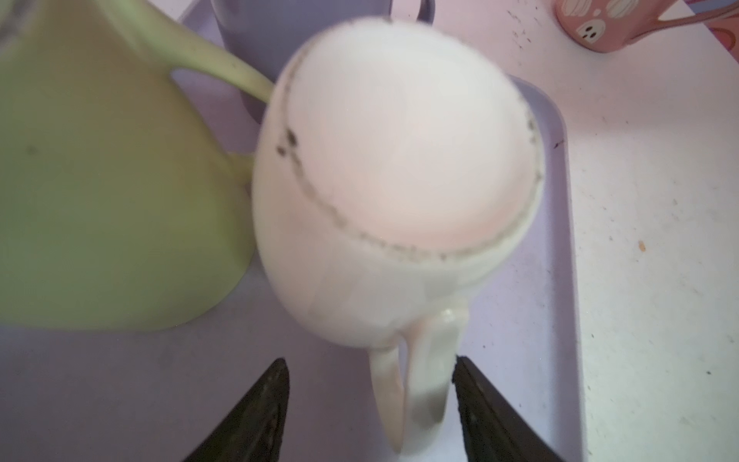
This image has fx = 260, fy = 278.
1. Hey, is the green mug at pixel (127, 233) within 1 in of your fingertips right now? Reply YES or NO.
NO
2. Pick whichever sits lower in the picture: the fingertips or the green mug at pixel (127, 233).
the fingertips
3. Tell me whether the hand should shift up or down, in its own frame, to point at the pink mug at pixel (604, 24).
up
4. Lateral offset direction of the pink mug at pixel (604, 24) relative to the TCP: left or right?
right
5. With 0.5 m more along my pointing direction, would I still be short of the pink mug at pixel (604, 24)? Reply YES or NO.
NO
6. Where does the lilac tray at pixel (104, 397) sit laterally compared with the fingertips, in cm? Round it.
11 cm to the left
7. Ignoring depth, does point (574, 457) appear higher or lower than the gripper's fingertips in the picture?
lower
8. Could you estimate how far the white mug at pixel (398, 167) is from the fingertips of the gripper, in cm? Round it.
approx. 8 cm
